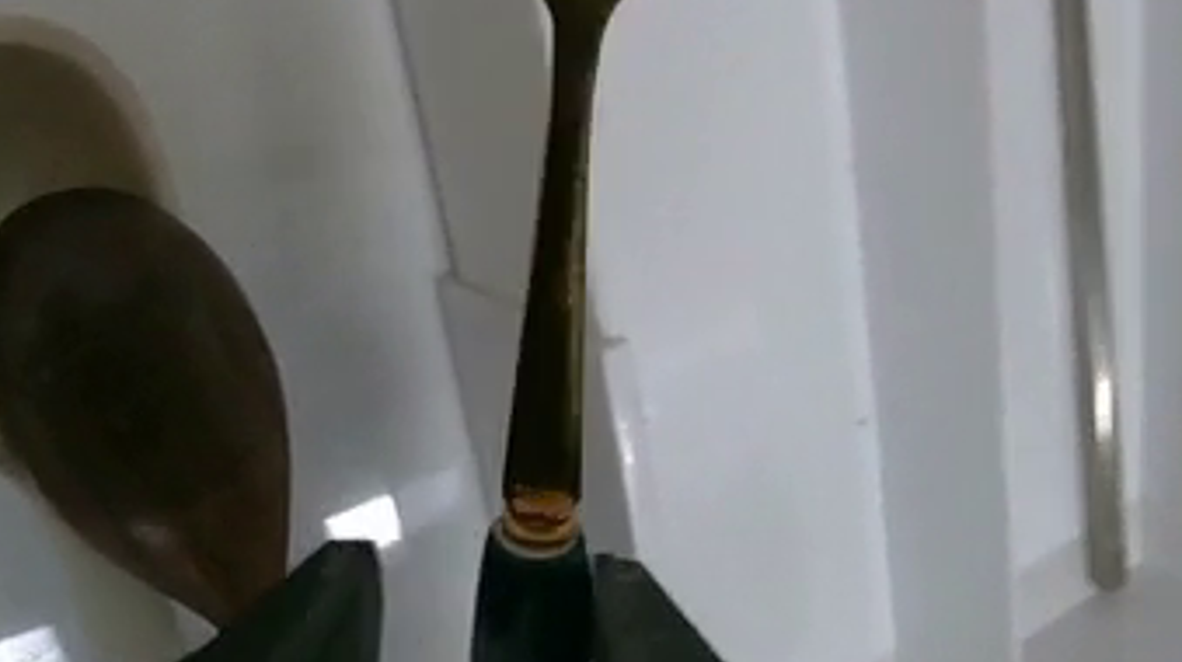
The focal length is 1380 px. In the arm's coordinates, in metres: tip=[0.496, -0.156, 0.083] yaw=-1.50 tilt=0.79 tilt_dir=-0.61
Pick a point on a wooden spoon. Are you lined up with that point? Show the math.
Wooden spoon: at (130, 381)
Where the gripper would land if lowered straight down: (474, 580)
Offset right in the image ≈ -0.030 m
Offset up in the image ≈ 0.022 m
Image right, in the arm's axes = (cos(yaw), sin(yaw)) = (cos(-1.50), sin(-1.50)) = (0.071, -0.997)
Image up, in the arm's axes = (-sin(yaw), cos(yaw)) = (0.997, 0.071)
Move = offset right × image right + offset up × image up = -0.030 × (0.071, -0.997) + 0.022 × (0.997, 0.071) = (0.020, 0.031) m
Target = tip + move = (0.496, -0.156) + (0.020, 0.031) = (0.516, -0.125) m
Length of the move = √(0.020² + 0.031²) = 0.037 m
Lined up (within 0.02 m)? 0.037 ≥ 0.02, so no
